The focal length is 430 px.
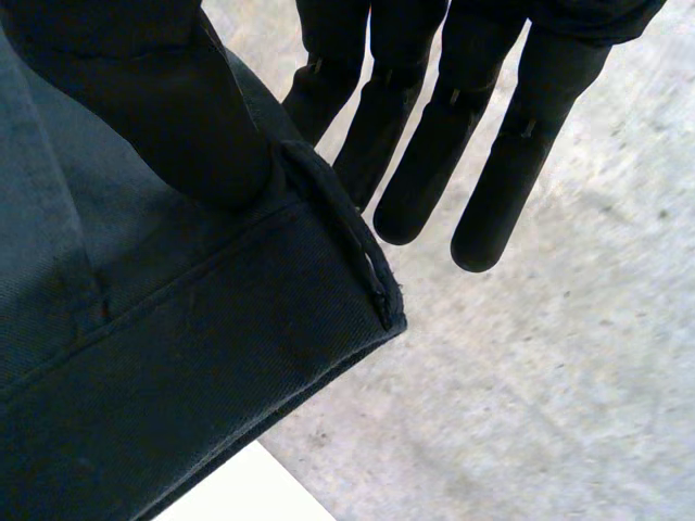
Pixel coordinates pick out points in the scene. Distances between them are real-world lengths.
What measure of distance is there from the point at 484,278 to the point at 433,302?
76 millimetres

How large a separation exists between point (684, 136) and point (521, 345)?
0.334m

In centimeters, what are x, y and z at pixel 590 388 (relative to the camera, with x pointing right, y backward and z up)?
(31.1, -53.6, -16.6)

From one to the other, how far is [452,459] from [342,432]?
15.5 cm

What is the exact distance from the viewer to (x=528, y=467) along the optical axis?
54.7 cm

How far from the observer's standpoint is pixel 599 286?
544 mm

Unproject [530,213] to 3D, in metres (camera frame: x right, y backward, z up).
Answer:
(0.251, -0.572, 0.059)

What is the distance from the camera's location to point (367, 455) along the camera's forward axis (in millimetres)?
603

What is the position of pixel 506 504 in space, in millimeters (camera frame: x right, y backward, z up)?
(212, -551, -322)

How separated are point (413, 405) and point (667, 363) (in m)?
0.317

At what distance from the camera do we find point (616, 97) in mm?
559

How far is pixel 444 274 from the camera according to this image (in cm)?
59.4

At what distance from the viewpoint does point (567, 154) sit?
568mm

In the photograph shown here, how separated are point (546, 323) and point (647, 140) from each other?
26.9cm

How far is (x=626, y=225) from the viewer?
0.542 metres

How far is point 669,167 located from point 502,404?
14.52 inches

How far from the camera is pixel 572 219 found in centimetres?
55.8

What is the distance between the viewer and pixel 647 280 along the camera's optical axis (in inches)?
20.88
